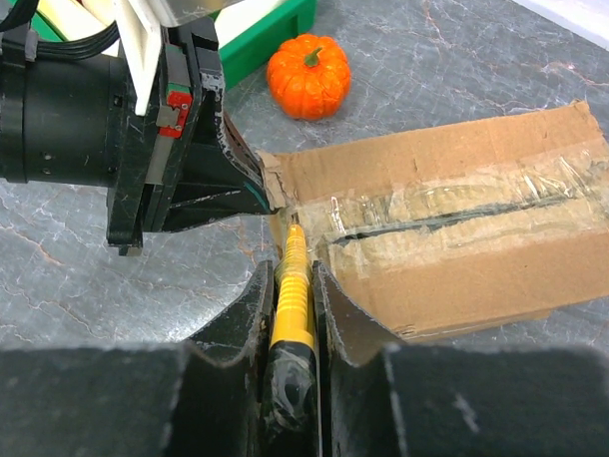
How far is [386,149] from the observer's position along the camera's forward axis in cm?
23.3

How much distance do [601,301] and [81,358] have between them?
412 mm

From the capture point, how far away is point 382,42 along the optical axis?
41.8cm

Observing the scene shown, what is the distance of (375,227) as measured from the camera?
217 mm

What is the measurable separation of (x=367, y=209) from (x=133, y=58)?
14.3cm

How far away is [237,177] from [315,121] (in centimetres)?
20.8

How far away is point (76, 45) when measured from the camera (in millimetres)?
143

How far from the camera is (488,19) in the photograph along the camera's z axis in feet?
1.40

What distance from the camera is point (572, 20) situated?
16.84 inches

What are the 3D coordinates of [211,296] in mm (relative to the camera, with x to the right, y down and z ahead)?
(-81, 59, 338)

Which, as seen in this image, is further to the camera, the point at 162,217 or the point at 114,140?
the point at 162,217

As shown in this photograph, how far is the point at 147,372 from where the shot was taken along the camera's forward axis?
0.03 m

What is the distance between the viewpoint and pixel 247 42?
346 mm

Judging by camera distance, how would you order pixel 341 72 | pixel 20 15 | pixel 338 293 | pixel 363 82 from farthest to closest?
pixel 363 82 → pixel 341 72 → pixel 20 15 → pixel 338 293

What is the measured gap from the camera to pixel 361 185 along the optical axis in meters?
0.23

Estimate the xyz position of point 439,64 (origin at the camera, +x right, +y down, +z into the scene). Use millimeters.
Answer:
(143, -173, 409)

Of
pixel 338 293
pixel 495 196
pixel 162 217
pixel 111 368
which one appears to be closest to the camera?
pixel 111 368

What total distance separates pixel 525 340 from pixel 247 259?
0.807 feet

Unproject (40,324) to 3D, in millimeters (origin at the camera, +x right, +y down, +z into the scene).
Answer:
(-228, 83, 331)

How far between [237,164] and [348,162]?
71 millimetres

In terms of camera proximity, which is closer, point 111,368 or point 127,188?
point 111,368

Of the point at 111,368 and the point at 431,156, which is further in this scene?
the point at 431,156

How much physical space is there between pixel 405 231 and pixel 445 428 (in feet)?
0.63
